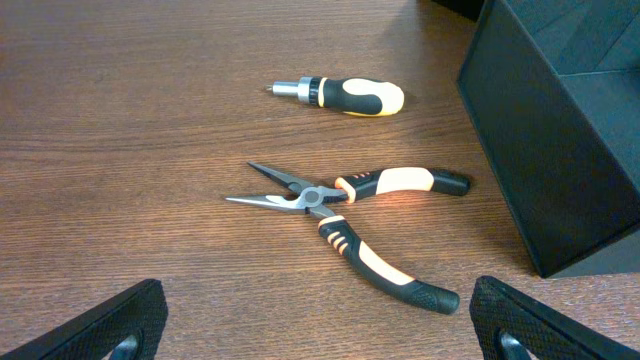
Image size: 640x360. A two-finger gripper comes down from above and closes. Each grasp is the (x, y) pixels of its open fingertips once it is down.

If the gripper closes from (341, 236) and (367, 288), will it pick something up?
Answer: No

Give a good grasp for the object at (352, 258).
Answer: [[358, 170], [383, 210]]

